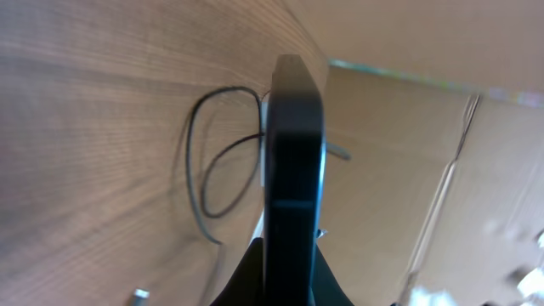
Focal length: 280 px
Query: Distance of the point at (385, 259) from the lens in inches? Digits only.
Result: 36.7
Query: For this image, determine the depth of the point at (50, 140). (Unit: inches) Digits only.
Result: 7.0
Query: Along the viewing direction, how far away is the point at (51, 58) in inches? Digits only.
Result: 6.5
